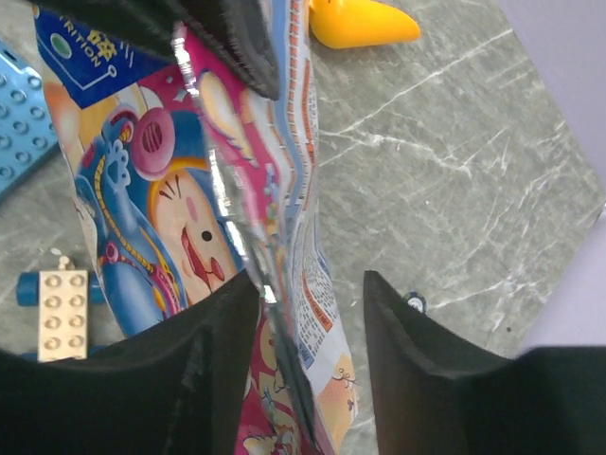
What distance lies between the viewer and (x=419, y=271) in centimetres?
49.7

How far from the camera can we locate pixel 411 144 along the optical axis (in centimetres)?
48.3

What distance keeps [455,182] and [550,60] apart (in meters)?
0.23

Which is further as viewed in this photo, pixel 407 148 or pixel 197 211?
pixel 407 148

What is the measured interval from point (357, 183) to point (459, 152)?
15.7 centimetres

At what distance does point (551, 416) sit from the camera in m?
0.03

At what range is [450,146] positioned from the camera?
50.7cm

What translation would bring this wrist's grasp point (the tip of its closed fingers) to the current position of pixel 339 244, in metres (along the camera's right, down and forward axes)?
(0.038, 0.000, 0.303)

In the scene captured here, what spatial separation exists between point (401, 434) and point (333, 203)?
0.38 m

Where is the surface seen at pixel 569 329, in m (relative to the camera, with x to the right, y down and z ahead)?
(0.391, 0.149, 0.579)

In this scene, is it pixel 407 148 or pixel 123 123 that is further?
pixel 407 148

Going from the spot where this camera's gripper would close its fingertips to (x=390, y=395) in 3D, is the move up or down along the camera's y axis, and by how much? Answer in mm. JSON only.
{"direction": "down", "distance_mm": 17}

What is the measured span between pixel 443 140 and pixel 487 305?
0.23m

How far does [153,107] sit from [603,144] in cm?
65.4

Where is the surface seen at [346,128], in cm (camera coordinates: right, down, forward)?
(4.8, -10.9, 44.9)

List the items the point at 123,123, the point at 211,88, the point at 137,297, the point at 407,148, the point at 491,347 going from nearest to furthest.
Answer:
the point at 211,88 → the point at 123,123 → the point at 137,297 → the point at 407,148 → the point at 491,347

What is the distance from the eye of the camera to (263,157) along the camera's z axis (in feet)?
0.39

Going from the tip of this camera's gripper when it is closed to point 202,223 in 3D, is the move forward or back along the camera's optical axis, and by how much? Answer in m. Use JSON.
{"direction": "forward", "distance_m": 0.031}

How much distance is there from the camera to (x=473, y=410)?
0.05m

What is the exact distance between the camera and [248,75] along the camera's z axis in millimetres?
118

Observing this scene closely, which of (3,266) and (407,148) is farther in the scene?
(407,148)

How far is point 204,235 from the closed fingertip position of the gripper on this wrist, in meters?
0.06

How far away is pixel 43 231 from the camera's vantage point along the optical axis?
1.129 ft

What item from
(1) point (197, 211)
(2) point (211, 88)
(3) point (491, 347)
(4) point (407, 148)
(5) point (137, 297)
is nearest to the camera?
(2) point (211, 88)

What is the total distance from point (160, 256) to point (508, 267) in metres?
0.50

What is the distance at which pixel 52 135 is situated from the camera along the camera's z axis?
326 millimetres

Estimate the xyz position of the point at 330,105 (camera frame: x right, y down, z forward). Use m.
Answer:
(0.030, -0.131, 0.440)
